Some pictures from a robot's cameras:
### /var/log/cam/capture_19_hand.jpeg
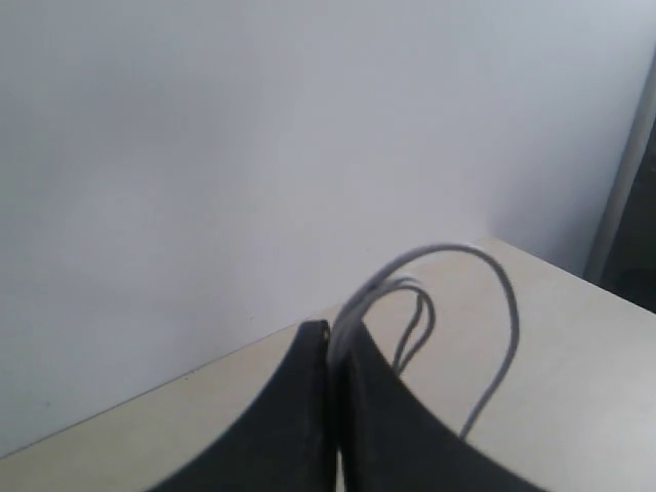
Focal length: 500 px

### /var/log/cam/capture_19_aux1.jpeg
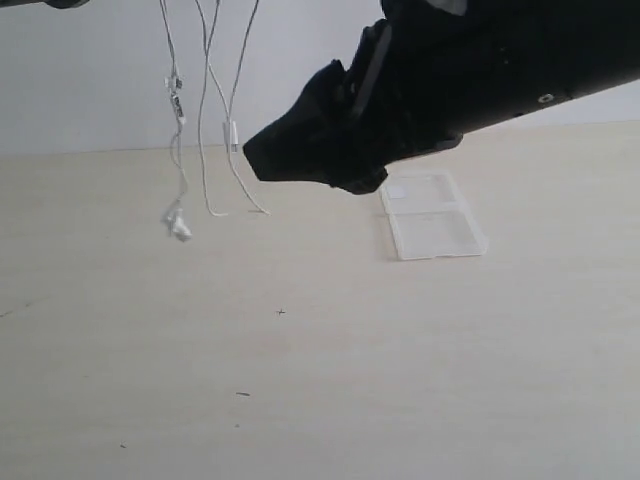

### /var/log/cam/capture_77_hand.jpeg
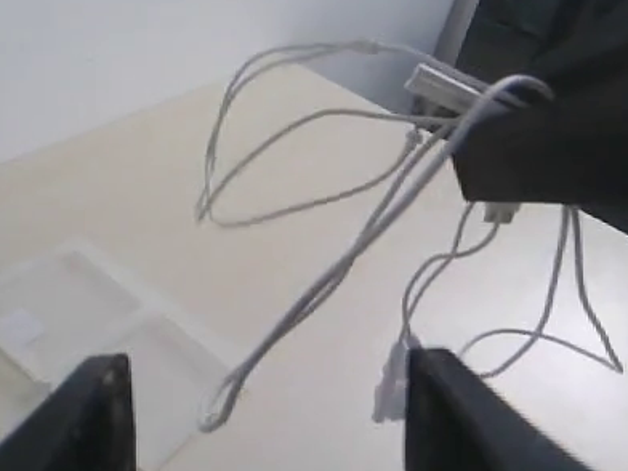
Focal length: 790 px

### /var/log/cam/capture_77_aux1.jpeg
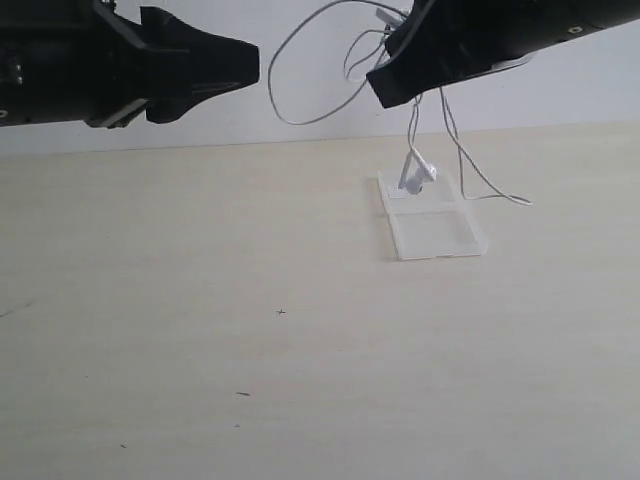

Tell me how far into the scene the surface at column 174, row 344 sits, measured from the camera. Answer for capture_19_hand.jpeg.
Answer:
61.1 cm.
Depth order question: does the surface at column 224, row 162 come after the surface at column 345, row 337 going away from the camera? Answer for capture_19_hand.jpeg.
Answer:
Yes.
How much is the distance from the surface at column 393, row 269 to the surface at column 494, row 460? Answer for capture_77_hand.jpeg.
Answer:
61.5 cm.
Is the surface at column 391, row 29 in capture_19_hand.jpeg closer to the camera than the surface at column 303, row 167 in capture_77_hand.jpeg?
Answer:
Yes.
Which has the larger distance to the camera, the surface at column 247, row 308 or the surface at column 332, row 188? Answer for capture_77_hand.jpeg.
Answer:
The surface at column 332, row 188.
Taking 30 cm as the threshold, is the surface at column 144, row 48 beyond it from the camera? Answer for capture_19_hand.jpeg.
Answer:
Yes.
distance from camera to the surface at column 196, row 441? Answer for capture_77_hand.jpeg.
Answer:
50.6 cm.
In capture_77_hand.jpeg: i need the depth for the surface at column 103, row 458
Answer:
9.9 cm.
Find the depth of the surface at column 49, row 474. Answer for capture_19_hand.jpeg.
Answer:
52.1 cm.
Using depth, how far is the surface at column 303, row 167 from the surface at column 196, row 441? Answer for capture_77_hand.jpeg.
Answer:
36.1 cm.
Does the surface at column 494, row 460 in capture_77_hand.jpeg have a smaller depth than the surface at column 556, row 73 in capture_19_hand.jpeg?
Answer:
Yes.
